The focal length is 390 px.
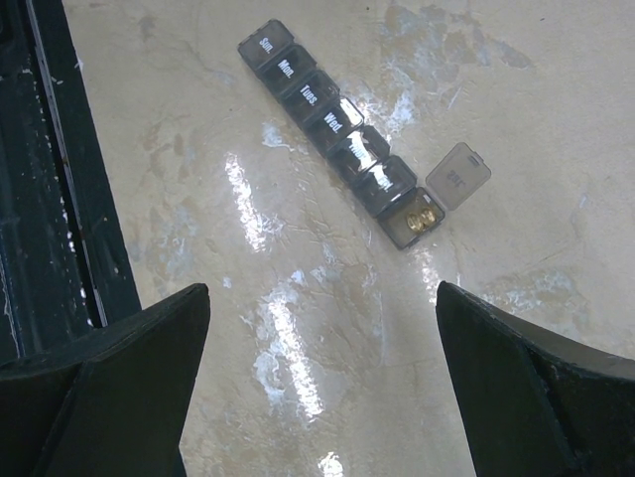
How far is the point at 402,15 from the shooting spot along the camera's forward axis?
11.95 inches

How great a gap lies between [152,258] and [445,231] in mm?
222

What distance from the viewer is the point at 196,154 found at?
312 millimetres

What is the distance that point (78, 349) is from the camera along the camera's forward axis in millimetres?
85

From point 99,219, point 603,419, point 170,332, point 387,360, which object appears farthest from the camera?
point 99,219

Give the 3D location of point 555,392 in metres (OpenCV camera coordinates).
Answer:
(0.043, 0.028, 0.073)

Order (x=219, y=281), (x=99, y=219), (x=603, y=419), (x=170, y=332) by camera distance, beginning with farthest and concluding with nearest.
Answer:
(x=99, y=219), (x=219, y=281), (x=170, y=332), (x=603, y=419)

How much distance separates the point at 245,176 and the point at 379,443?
213 millimetres

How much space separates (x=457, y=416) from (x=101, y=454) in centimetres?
22.9

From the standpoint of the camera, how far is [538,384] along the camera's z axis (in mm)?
79

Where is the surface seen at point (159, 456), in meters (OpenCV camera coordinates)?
(-0.045, 0.058, 0.105)

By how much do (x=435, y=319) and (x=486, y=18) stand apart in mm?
229

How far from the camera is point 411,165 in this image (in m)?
0.283

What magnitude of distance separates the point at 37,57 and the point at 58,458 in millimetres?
415

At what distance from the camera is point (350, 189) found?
10.54 inches

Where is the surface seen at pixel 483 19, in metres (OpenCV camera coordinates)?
(0.120, -0.171, 0.293)

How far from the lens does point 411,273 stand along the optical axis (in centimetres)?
27.1

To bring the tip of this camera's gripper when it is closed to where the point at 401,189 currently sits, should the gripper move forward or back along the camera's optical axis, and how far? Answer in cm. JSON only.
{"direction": "forward", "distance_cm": 10.9}

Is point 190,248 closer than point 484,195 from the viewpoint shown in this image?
No

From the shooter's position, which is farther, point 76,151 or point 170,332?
point 76,151

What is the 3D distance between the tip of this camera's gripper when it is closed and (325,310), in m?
0.130

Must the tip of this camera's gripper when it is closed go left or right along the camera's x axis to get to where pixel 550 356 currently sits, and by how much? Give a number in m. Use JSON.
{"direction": "right", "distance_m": 0.048}

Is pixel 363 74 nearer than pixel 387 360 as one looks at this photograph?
No

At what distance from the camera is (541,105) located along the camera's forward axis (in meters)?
0.276

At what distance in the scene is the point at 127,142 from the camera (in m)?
0.323

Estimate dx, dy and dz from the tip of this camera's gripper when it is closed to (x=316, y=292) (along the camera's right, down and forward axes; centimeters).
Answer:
(-0.5, 1.6, 13.0)

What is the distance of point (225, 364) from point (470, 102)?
0.855 ft
